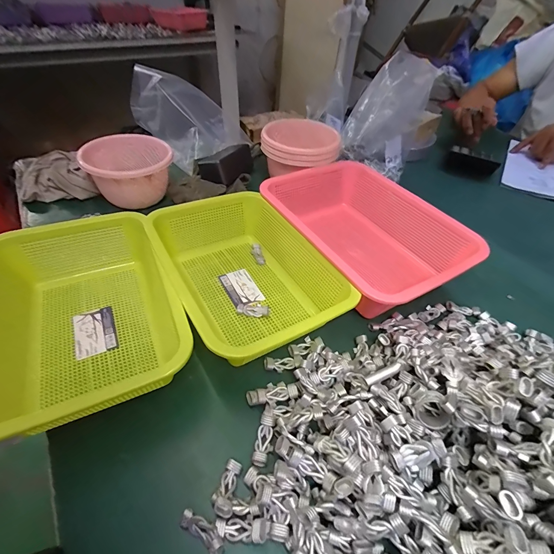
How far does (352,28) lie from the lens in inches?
27.62

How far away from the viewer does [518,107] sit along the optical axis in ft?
4.016

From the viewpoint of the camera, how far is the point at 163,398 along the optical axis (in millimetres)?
332

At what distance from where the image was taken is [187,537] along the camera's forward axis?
27.0cm

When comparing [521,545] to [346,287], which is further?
[346,287]

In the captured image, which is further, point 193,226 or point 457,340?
point 193,226

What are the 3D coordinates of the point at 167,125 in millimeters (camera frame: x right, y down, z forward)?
(-244, -337, 690)

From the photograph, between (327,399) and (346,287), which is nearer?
(327,399)

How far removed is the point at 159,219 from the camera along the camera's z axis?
429 millimetres

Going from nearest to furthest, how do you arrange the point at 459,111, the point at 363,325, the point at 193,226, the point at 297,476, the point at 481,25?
the point at 297,476
the point at 363,325
the point at 193,226
the point at 459,111
the point at 481,25

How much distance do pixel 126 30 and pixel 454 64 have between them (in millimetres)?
1487

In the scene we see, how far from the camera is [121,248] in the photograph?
43.9 cm

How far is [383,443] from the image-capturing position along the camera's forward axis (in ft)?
0.890

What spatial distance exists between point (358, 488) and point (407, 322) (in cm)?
21.8

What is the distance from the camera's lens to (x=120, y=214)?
421 mm

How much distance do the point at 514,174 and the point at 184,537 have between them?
3.001 feet

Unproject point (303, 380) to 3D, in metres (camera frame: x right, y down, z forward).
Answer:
(0.028, 0.110, 0.329)

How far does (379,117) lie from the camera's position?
0.608m

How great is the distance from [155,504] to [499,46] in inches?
78.33

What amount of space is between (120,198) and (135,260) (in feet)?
0.464

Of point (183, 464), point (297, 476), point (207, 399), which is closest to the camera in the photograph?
point (297, 476)

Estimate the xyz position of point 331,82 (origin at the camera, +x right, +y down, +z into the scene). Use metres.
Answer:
(0.130, -0.460, 0.731)

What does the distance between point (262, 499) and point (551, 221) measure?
2.359 ft
